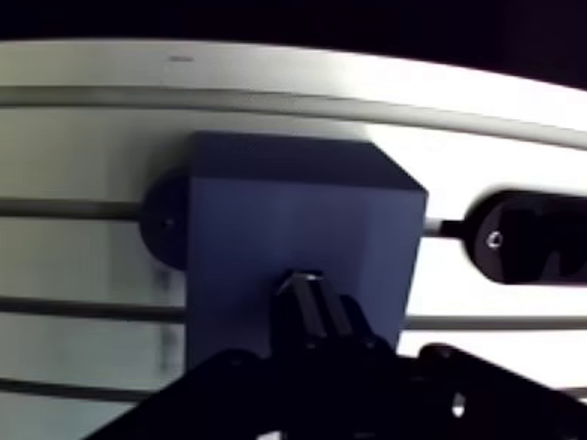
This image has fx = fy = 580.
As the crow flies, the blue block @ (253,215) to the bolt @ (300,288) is 2.6 centimeters.
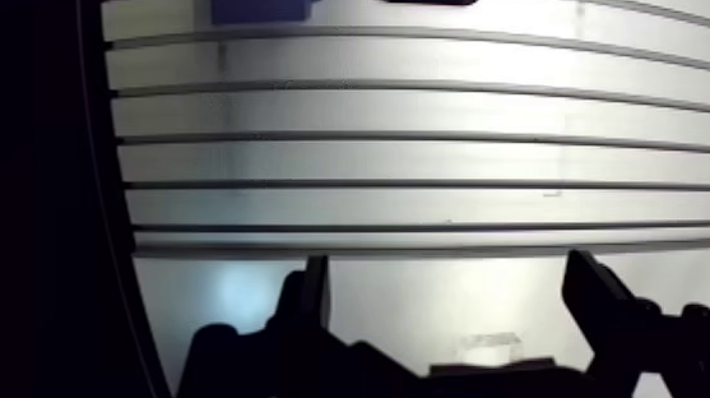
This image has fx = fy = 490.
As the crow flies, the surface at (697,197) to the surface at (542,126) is 24.9 centimeters.
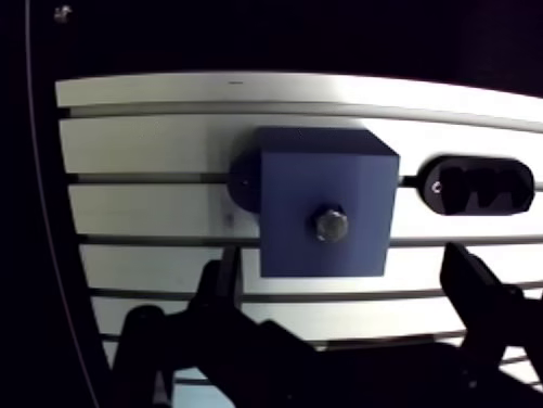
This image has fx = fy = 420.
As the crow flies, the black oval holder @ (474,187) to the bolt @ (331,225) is 11.8 centimeters.
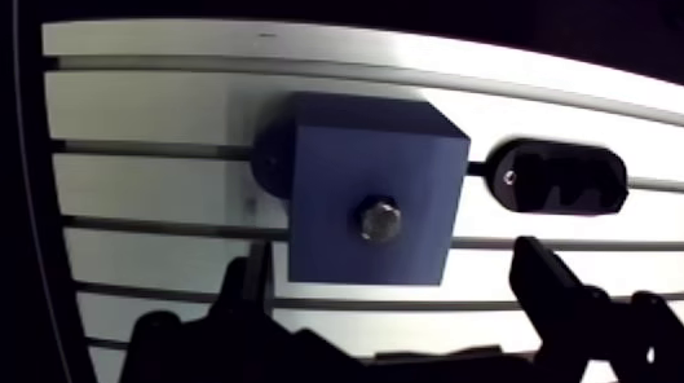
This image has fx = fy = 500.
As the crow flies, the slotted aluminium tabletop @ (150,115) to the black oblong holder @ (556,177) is 23.0 centimeters.
